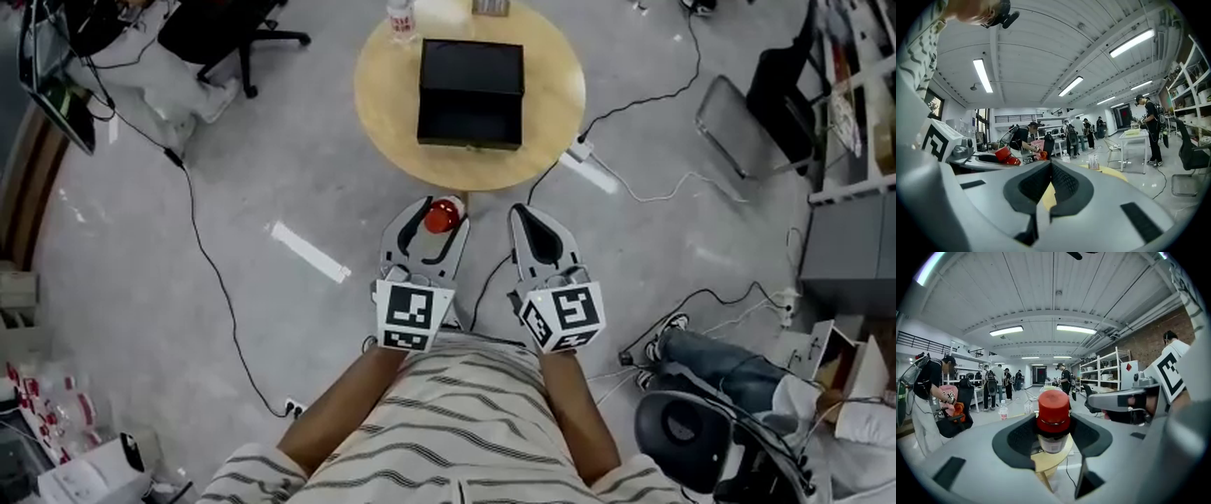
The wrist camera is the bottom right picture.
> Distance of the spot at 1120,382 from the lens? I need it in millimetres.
around 1610 millimetres
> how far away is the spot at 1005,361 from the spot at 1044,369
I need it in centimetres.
around 304.0 centimetres
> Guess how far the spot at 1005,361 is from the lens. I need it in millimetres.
around 4970 millimetres
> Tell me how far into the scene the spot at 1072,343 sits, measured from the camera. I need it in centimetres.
around 351.0 centimetres
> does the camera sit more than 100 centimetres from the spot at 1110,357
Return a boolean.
true
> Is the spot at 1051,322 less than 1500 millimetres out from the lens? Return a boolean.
false
